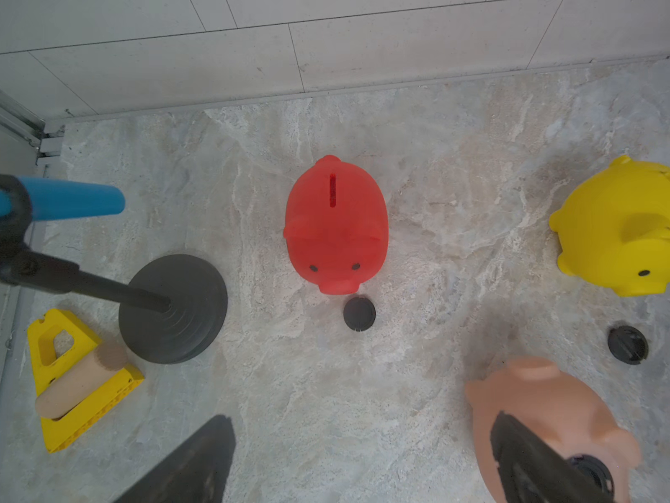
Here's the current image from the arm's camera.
Question: What's the camera's distance to the yellow piggy bank at <632, 224>?
Answer: around 23.8 centimeters

Question: hmm, the peach-pink piggy bank at <556, 405>... left of my hand or right?
Answer: right

Question: What's the remaining forward stroke to the peach-pink piggy bank at <556, 405>?
Answer: around 7.3 centimeters

Question: you're the gripper. is the red pig at <336, 219> less than 7 centimeters from your fingertips?
Answer: no

Question: What's the lateral misalignment of the yellow piggy bank at <632, 224> relative to the jaws?
Answer: right by 22.8 centimeters

Question: wrist view, how much up or down to line the jaws with the yellow piggy bank at <632, 224>?
Answer: up by 0.9 centimeters

